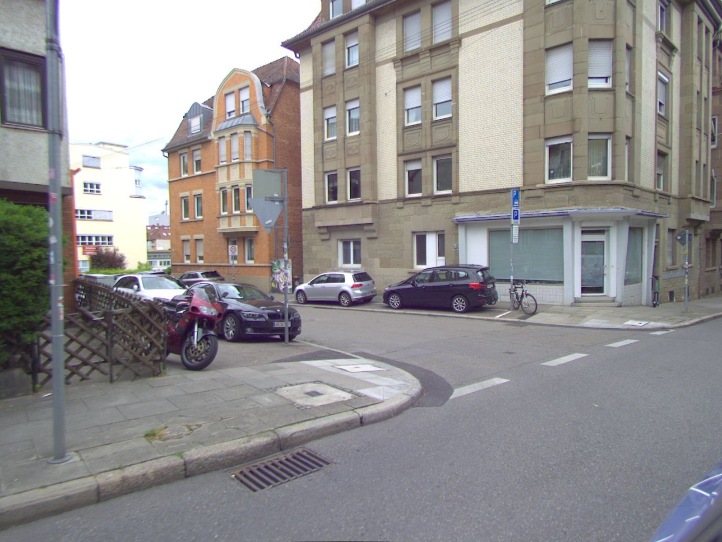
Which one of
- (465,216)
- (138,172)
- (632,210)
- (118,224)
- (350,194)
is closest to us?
(632,210)

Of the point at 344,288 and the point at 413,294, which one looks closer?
the point at 413,294

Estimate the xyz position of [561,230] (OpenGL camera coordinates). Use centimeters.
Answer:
(757, 147, -1722)

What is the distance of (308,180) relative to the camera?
24.9 m

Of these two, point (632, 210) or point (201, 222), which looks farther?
point (201, 222)

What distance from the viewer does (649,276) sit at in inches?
739

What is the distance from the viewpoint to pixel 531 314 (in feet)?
49.4

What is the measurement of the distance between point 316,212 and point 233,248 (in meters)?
5.88

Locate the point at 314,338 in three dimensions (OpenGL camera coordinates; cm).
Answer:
(-117, -162, -1111)

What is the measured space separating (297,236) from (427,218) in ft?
36.7

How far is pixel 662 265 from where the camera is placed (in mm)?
20149

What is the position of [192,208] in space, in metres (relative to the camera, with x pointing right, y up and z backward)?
(-12.32, 4.33, -32.10)

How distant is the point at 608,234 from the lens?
673 inches

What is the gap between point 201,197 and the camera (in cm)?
3122

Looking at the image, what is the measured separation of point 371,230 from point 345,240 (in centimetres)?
246

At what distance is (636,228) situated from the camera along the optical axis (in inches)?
706

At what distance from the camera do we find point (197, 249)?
32258mm

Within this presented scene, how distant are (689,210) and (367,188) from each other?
15178 millimetres

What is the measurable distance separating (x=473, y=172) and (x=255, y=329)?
41.9 feet

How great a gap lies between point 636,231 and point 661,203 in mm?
3068

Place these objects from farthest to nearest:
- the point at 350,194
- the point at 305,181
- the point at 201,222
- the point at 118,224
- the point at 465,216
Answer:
the point at 118,224 > the point at 201,222 > the point at 305,181 > the point at 350,194 > the point at 465,216

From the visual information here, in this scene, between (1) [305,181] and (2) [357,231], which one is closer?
(2) [357,231]

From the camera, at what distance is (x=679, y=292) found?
21773mm
